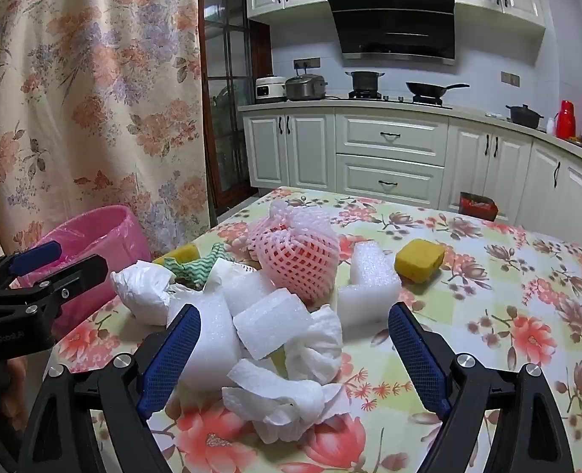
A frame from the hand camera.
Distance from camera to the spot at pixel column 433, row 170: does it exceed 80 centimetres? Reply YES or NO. YES
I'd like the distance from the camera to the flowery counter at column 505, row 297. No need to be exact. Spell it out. Twenty-five centimetres
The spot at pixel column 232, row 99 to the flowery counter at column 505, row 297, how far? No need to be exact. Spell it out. Two hundred thirty-four centimetres
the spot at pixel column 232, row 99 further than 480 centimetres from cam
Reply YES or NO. NO
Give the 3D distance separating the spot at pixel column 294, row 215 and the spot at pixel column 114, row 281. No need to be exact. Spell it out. Twenty-one centimetres
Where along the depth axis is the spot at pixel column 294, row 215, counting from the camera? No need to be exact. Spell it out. Twenty-seven centimetres
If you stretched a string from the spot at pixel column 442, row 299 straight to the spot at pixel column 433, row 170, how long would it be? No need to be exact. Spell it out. One hundred forty-six centimetres
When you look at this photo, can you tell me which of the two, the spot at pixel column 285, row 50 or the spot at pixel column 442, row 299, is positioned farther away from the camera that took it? The spot at pixel column 285, row 50
